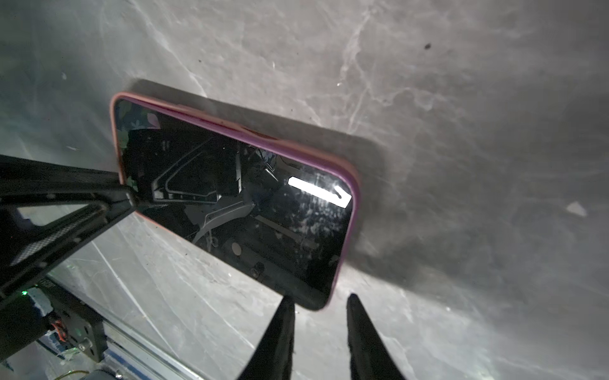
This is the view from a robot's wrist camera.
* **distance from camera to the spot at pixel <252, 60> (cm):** 9.9
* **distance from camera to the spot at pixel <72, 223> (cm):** 11.5
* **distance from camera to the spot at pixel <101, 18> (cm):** 12.3
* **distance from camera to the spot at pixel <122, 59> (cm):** 12.6
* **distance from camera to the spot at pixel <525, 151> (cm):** 7.5
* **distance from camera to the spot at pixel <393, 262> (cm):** 10.3
